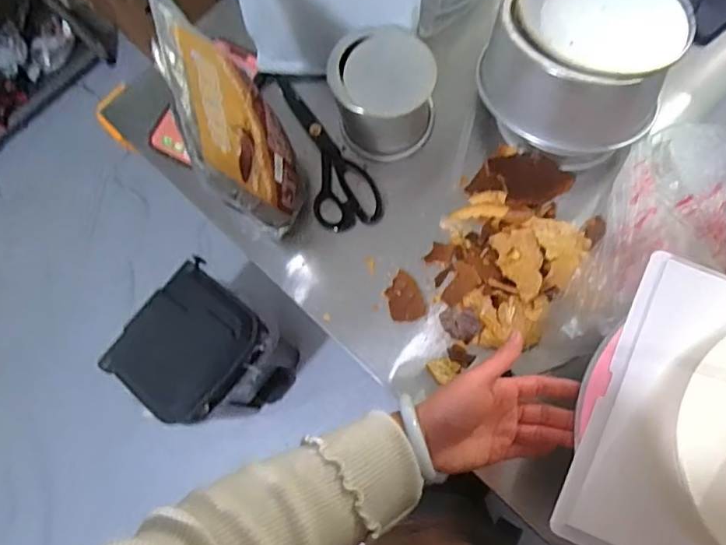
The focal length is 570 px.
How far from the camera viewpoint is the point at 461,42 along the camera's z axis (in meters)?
0.770

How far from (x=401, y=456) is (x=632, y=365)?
8.45 inches

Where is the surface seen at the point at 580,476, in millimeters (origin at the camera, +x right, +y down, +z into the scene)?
(184, 173, 452)

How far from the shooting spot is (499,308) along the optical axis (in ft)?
2.034

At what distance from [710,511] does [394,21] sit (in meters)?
0.565

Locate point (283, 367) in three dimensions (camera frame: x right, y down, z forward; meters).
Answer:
(-0.181, 0.228, 1.383)

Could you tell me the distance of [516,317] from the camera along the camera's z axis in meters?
0.611

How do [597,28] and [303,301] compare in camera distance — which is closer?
[597,28]

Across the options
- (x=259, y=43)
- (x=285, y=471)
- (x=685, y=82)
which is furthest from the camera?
(x=685, y=82)

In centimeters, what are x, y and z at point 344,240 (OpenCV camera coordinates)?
(-1.9, -3.6, 69.2)

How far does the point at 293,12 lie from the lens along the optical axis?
0.675 metres

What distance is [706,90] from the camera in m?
0.955

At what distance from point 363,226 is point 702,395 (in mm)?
413

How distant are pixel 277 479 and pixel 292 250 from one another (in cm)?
34.9

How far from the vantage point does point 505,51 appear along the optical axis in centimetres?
60.1

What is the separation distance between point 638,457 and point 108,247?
4.810 feet

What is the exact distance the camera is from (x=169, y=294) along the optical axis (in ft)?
3.853

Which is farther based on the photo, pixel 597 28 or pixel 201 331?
pixel 201 331

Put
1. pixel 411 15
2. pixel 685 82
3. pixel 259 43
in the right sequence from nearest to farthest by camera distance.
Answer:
pixel 411 15 < pixel 259 43 < pixel 685 82

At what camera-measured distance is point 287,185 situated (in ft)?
2.091

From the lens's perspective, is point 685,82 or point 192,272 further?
point 192,272

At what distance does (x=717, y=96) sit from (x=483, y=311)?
680 mm

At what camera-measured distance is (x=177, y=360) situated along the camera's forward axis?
1131mm
